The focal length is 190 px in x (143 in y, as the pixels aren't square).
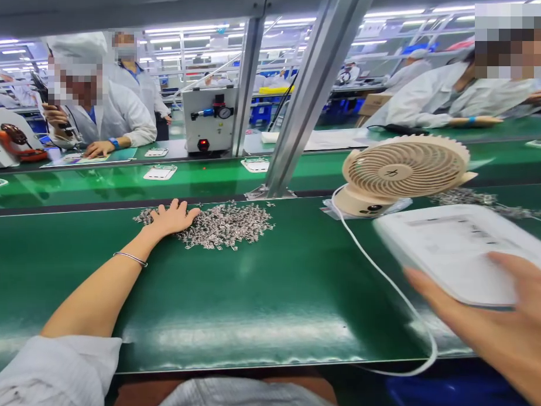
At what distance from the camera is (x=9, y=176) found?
437 millimetres

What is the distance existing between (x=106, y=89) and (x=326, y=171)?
3.348 feet

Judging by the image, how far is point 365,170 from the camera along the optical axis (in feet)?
1.48

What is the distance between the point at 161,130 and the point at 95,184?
2096 millimetres

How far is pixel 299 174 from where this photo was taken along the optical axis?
88.4 centimetres

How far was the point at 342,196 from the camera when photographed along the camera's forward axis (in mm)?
507

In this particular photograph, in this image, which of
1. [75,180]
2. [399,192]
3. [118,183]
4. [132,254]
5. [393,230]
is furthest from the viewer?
[118,183]

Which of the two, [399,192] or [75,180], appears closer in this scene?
[399,192]

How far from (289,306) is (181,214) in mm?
251

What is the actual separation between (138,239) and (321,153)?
811mm

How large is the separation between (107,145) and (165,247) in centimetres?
77.9

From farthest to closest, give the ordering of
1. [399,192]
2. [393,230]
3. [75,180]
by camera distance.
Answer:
[75,180] → [399,192] → [393,230]

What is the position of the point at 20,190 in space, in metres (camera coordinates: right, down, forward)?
(-1.088, -0.080, 0.481)

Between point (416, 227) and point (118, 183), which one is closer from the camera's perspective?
point (416, 227)

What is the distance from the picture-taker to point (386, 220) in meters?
0.33

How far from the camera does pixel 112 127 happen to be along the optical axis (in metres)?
0.73

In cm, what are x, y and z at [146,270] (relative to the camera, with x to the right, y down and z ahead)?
(-19.6, 15.4, 26.3)

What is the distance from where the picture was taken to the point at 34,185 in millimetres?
535

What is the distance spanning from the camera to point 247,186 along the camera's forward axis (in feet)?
2.92

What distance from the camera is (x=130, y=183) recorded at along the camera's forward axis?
0.98 m

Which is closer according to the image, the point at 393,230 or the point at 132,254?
the point at 132,254

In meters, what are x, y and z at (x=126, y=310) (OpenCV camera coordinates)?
(-0.190, 0.205, 0.208)

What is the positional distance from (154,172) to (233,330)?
0.57 metres
